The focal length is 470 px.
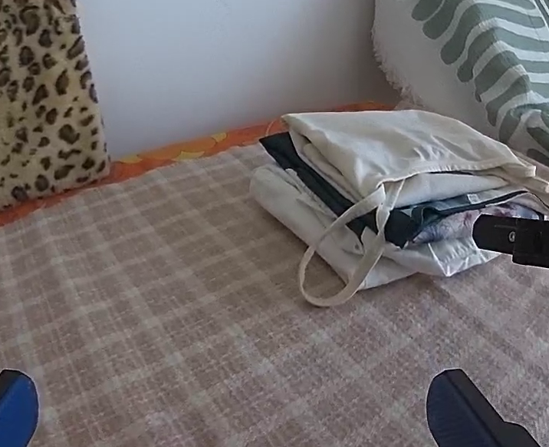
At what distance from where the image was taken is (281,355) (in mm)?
308

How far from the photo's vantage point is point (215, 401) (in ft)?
0.906

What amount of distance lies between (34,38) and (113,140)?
0.208 meters

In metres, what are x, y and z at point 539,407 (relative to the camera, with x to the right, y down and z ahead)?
(0.181, 0.120, 0.263)

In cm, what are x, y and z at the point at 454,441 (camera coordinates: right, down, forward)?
(4.1, 4.8, 9.2)

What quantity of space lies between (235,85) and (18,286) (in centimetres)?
47.0

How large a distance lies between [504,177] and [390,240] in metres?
0.188

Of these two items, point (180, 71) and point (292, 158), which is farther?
point (180, 71)

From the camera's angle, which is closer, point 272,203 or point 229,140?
point 272,203

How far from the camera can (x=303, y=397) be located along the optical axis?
0.279 m

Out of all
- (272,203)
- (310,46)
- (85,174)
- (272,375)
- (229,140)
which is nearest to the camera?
(272,375)

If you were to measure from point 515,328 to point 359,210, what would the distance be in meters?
0.155

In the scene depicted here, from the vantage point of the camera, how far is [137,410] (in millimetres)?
264

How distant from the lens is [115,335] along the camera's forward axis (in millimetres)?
318

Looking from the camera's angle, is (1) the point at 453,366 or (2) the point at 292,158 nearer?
(1) the point at 453,366

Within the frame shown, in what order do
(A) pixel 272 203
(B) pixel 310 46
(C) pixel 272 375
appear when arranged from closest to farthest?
(C) pixel 272 375 → (A) pixel 272 203 → (B) pixel 310 46

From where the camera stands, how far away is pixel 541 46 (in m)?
0.767

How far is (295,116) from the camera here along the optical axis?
46.3 centimetres

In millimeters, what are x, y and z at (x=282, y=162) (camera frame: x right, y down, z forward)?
(8, -59, 456)

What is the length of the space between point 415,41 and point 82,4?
53.6 centimetres

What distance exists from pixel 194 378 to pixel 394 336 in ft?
0.467

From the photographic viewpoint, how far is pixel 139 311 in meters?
0.342

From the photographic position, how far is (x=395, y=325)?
1.094 ft
